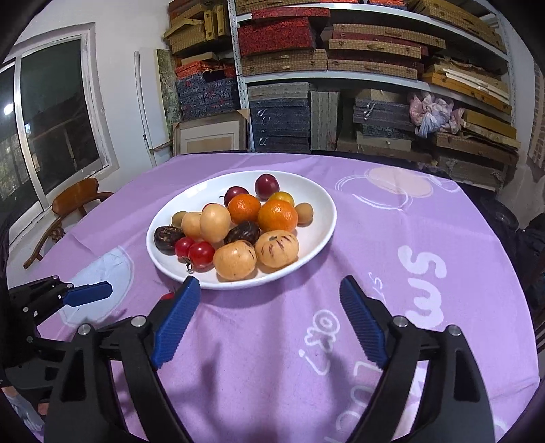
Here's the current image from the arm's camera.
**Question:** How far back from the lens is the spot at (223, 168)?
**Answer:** 529 millimetres.

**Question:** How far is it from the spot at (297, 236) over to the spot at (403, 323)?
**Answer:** 201 millimetres.

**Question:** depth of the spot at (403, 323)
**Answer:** 66 millimetres.

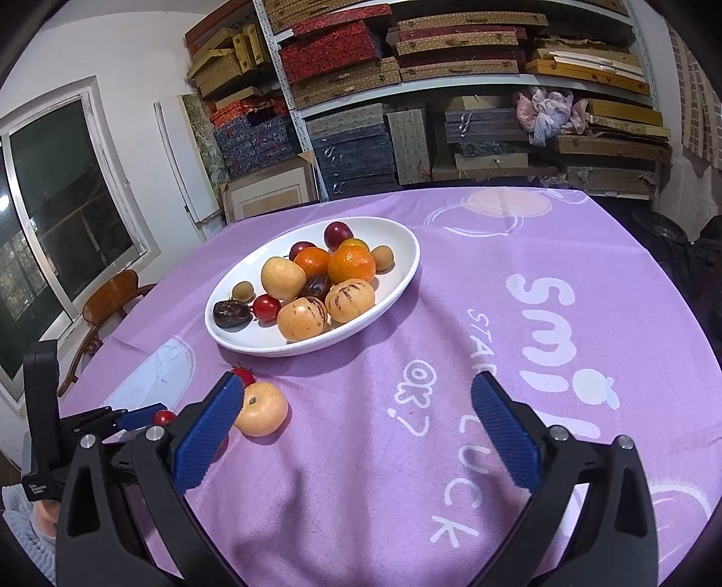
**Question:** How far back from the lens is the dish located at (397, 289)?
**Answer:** 229 millimetres.

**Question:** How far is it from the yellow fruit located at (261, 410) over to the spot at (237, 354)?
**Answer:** 116 millimetres.

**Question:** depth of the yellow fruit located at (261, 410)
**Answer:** 175 millimetres.

